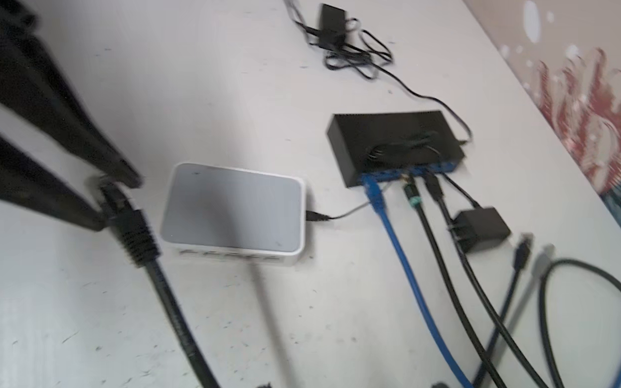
[request] depth of pixel [515, 233]
[reply] About 34.9 cm.
[request] Farther one, pixel [382, 156] or pixel [147, 377]?
[reply] The more distant is pixel [382, 156].
[request] Compared with pixel [386, 26], is pixel [191, 156] closer to the camera?
[reply] Yes
